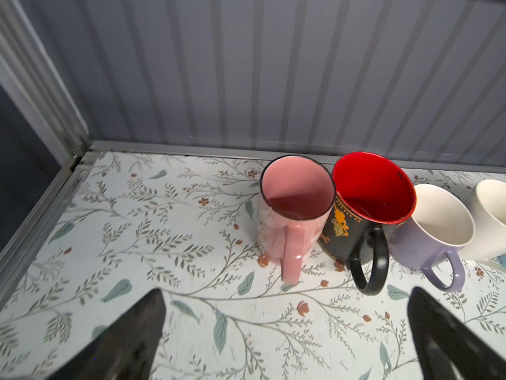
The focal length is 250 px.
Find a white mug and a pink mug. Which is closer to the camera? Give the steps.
White mug: at (502, 229), depth ~ 29.8 cm
Pink mug: at (298, 192), depth ~ 33.3 cm
Depths: 29.8 < 33.3
Closer to the camera: white mug
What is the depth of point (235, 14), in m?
0.331
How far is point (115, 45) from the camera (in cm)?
35.3
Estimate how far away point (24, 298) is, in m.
0.271
